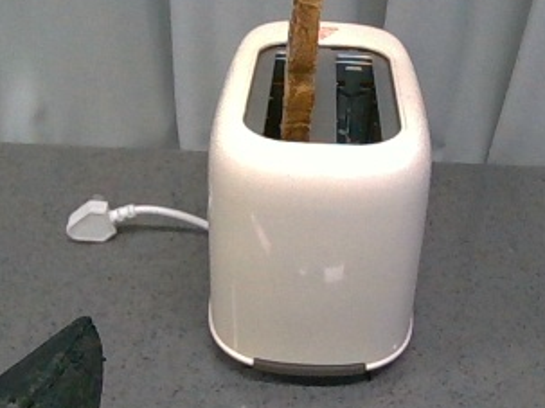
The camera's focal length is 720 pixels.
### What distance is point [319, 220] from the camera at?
395 mm

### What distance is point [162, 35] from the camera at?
684 mm

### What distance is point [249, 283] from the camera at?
425 mm

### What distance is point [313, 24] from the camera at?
381 mm

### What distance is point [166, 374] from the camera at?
474 mm

